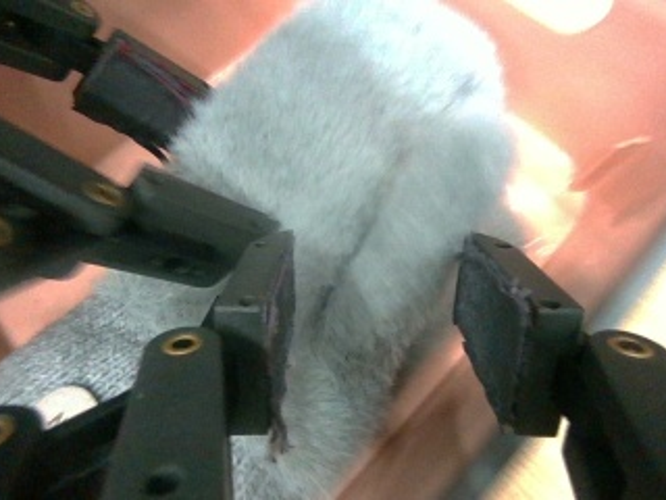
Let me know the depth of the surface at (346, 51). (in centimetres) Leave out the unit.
12
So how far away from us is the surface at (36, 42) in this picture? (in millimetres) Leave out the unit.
109
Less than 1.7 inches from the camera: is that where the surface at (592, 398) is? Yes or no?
no
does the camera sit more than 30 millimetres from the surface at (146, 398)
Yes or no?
yes
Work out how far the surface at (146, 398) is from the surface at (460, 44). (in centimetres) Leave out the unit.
12
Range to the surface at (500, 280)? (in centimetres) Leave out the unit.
8
